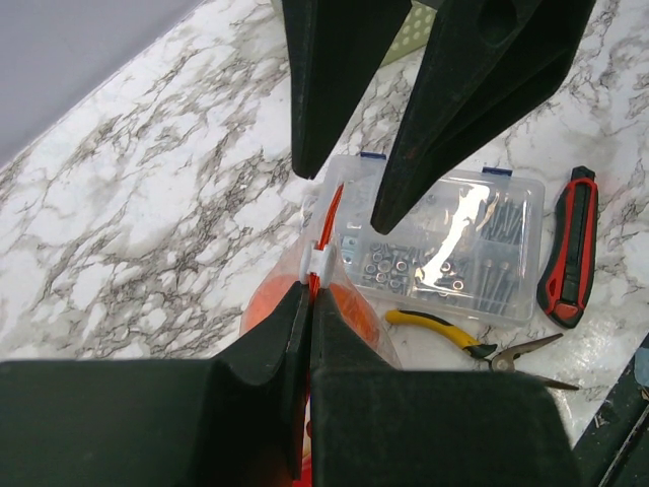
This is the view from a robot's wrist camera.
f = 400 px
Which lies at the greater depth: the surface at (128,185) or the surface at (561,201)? The surface at (128,185).
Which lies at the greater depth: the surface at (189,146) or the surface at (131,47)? The surface at (131,47).
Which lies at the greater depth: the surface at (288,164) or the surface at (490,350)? The surface at (288,164).
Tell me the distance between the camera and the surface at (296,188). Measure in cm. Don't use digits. Forty-five centimetres.
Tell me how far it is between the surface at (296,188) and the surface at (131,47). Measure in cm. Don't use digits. Thirty-eight centimetres.
